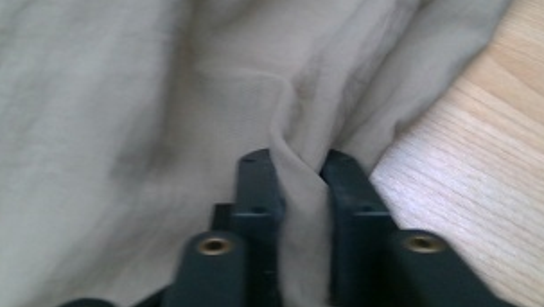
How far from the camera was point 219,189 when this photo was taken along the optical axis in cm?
9.5

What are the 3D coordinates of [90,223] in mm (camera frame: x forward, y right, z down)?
(87, -41, 16)

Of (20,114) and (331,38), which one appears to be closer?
(20,114)

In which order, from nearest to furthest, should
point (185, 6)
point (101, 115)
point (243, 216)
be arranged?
point (243, 216), point (101, 115), point (185, 6)

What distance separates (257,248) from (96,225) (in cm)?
3.9

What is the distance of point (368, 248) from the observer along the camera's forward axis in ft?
0.24

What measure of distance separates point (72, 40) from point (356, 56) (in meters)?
0.08

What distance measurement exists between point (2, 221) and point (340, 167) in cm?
8.0

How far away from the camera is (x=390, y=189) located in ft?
0.39

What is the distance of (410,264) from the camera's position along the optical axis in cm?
6.3

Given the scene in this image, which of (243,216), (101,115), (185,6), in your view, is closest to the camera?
(243,216)

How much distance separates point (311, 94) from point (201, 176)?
38 mm

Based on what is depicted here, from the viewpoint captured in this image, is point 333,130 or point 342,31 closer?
point 333,130

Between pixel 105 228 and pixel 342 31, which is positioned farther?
pixel 342 31

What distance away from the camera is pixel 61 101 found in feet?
0.33

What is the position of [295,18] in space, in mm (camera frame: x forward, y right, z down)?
(129, 8, -45)

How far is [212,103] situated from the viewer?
0.11 meters

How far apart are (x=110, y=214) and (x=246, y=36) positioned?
0.07m

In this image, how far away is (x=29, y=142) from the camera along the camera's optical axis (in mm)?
96

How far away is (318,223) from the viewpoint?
8.6 centimetres

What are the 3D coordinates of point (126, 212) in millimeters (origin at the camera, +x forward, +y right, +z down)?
(89, -34, 14)

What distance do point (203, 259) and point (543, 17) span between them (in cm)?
15.7

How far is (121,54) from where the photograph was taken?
106 millimetres
